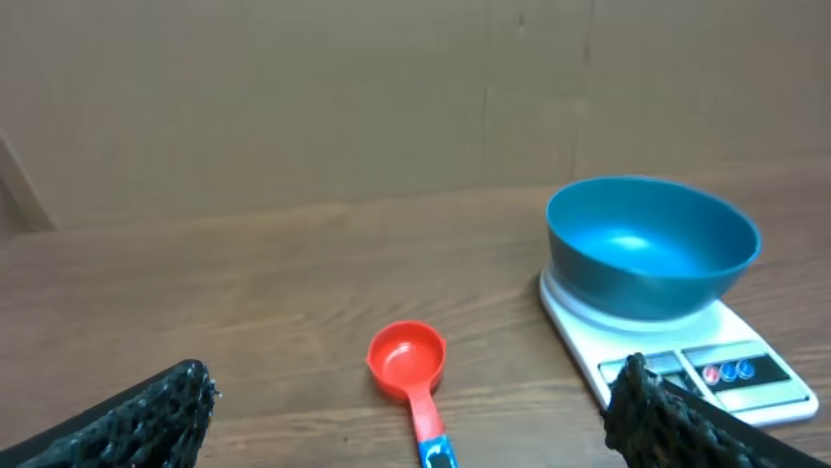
- In this wrist-cam shot, is the white scale at 705,350 on the left or the right side of the fingers?
- Right.
- Measure the sideways offset of the blue bowl at 656,245 from the jaws. A rough figure will do. Say it as you would aloud.
- Twenty-four centimetres right.
- By how much, and which way, is the red measuring scoop at 405,358 off to the side of the gripper? A rough figure will do. Say it as you would aloud.
- One centimetre left.
- Tell me how much farther the gripper must advance to line up with the white scale at 705,350. A rough figure will do. Say it as you would aloud.
- Twenty centimetres.
- Tool tip moves 13 centimetres along its heading. Still short of the red measuring scoop at 405,358 afterwards? (Y/N)
- Y.
